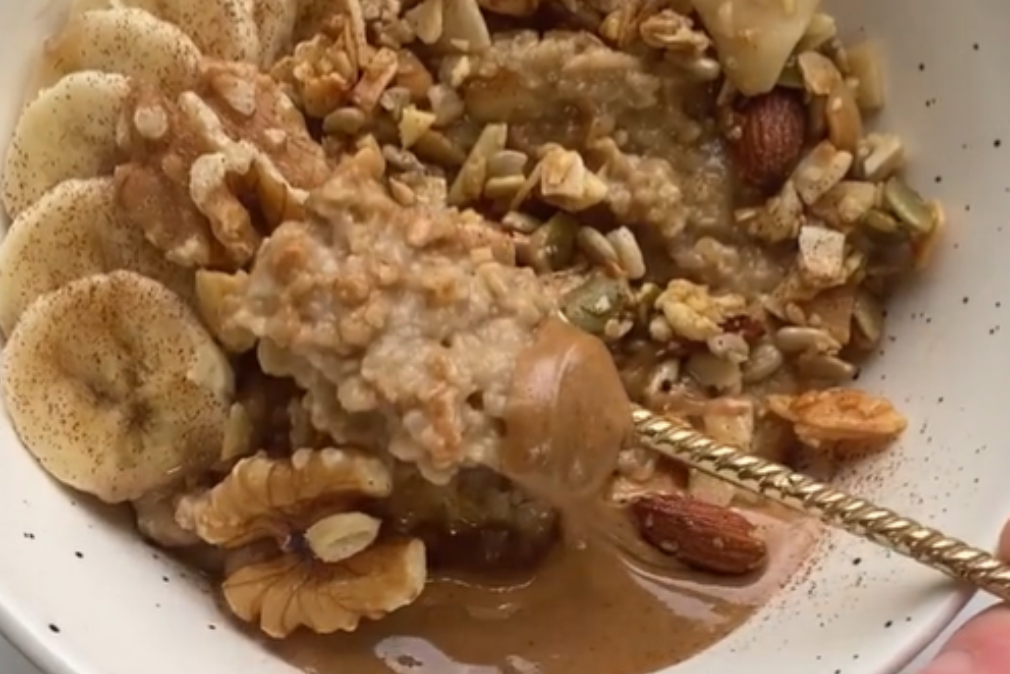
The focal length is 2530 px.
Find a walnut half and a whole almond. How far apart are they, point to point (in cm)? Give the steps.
Walnut half: pixel (308, 542), depth ≈ 34.6 cm
Whole almond: pixel (699, 534), depth ≈ 35.4 cm
Difference in the image plane ≈ 5.4 cm
Depth difference = 35.4 − 34.6 = 0.8 cm
Total distance = √(difference in the image plane² + depth difference²) = √(5.4² + 0.8²) = 5.5 cm
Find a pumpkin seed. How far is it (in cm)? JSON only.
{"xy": [597, 302], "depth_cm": 36.4}
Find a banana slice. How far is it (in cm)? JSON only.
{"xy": [117, 387], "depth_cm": 35.6}
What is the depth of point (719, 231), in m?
0.38
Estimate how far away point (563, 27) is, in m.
0.38
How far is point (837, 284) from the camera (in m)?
0.37
